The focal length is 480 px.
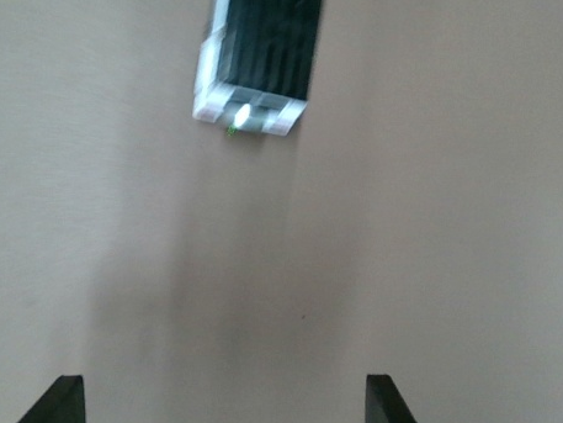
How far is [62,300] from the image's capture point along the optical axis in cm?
23.1

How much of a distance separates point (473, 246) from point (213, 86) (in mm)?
178

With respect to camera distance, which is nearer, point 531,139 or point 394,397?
point 394,397

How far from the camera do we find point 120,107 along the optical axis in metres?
0.23

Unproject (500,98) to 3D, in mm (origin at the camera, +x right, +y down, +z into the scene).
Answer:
(129, -67, 286)

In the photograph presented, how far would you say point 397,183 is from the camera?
0.893 ft

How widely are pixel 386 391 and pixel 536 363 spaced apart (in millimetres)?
208

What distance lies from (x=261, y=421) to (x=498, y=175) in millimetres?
195

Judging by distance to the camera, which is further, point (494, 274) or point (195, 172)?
point (494, 274)

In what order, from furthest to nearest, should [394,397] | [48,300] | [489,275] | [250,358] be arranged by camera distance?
[489,275] → [250,358] → [48,300] → [394,397]

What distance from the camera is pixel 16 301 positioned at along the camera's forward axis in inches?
8.88

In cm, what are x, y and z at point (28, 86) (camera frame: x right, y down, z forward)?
(-12.3, -6.0, 22.3)

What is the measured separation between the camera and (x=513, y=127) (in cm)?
28.9

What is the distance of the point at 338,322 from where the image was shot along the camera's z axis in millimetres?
267

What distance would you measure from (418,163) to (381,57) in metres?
0.06

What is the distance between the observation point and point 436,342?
0.28 m

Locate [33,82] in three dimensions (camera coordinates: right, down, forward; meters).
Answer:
(-0.120, -0.063, 0.224)

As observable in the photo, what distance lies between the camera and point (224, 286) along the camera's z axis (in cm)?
25.0

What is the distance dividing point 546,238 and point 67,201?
276 mm

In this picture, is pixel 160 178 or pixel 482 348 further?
pixel 482 348

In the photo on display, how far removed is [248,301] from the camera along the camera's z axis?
254 millimetres

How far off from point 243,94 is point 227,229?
73 millimetres

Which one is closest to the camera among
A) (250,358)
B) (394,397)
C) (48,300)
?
(394,397)
